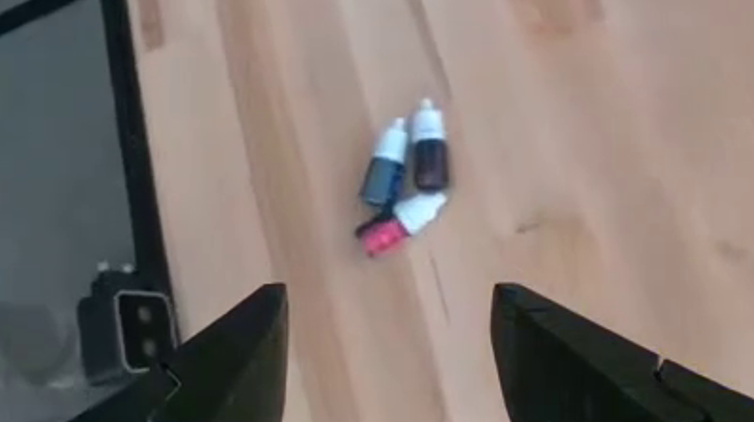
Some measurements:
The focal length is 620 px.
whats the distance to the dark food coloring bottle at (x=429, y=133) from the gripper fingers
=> 22 cm.
